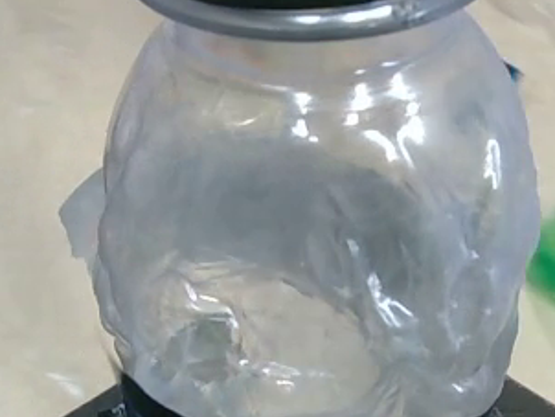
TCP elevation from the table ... 307 millimeters
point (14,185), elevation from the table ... 0 millimeters
